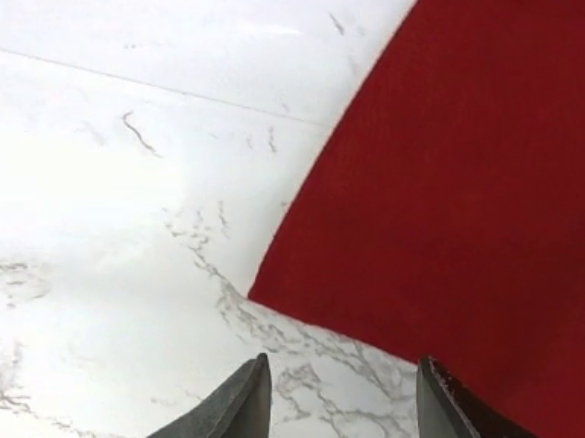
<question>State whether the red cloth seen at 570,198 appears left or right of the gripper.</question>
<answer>right</answer>
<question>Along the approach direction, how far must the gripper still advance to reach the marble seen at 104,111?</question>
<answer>5.9 cm</answer>
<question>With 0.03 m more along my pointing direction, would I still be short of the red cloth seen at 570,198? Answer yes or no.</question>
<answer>yes</answer>
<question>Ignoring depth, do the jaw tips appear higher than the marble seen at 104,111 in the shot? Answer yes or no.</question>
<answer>no</answer>
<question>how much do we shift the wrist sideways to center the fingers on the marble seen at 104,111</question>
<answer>left 6.3 cm</answer>
